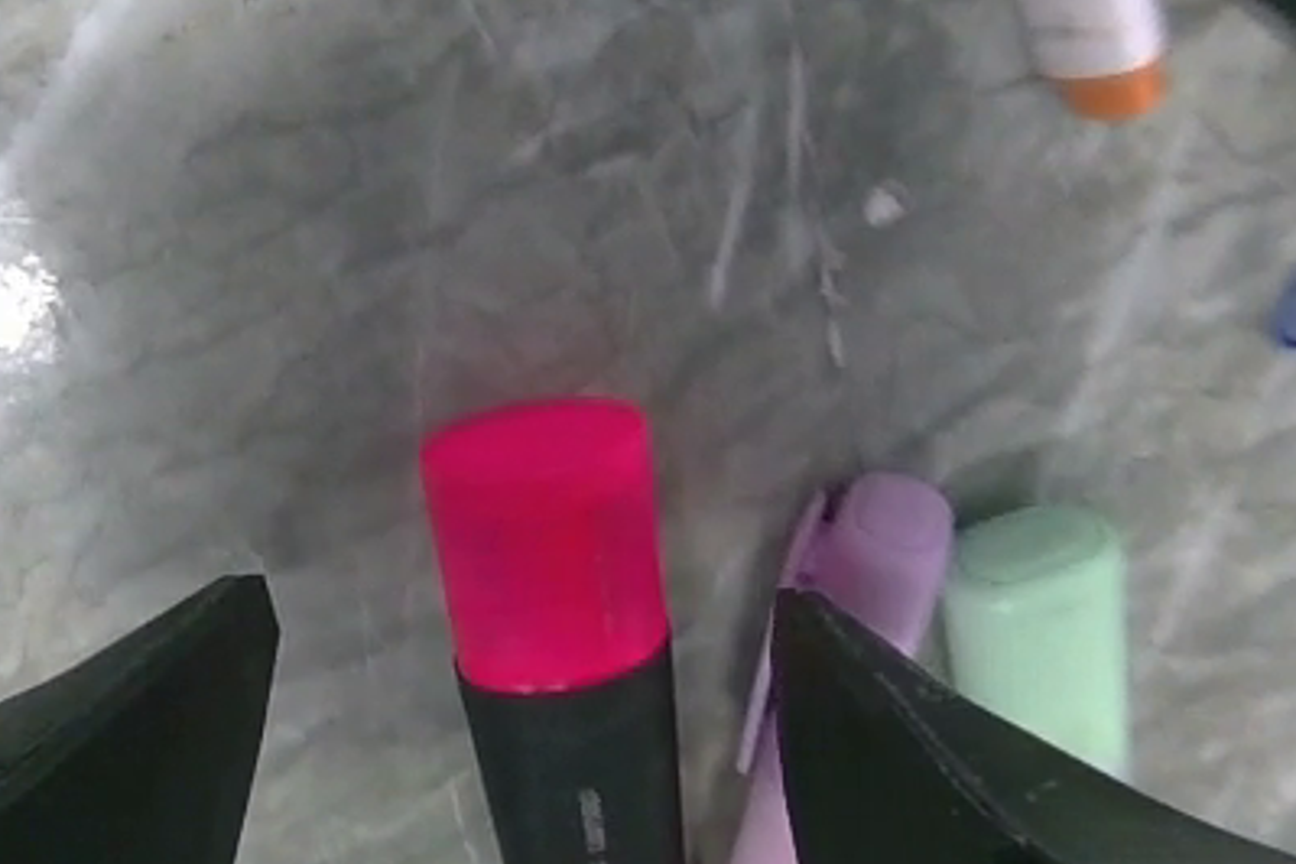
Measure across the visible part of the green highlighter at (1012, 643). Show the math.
Actual size ≈ 2.4 cm
Edges: (950, 643), (1125, 643)
Size in the image = 1125 - 950 = 175 px
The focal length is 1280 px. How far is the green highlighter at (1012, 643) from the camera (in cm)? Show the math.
Depth = focal length × actual size / size in the image = 1280 × 2.4 / 175 = 17.6 cm
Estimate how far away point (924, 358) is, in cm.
16.1
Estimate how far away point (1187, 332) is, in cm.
16.6
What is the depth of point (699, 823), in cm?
19.6
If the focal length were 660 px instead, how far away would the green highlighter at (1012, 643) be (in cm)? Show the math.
Depth = focal length × actual size / size in the image = 660 × 2.4 / 175 = 9.1 cm
